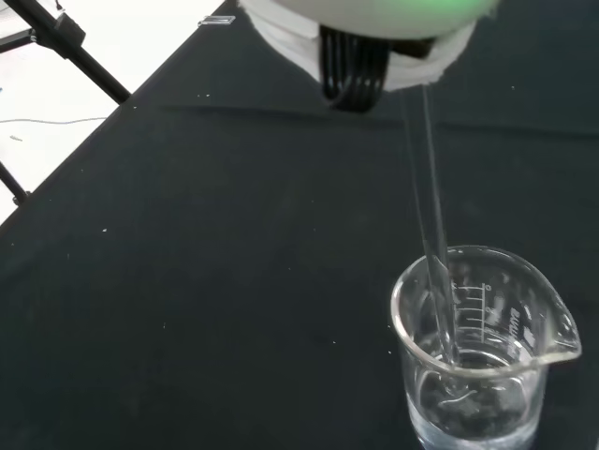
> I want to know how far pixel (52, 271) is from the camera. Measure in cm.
I'd estimate 45.4 centimeters.
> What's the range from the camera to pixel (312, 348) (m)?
Its depth is about 0.359 meters.
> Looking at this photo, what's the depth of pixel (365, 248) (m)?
It's 0.410 meters away.
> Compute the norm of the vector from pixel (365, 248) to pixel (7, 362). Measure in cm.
The distance is about 26.1 centimeters.
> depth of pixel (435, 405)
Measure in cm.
About 26.6 centimeters from the camera.
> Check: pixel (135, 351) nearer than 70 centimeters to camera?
yep
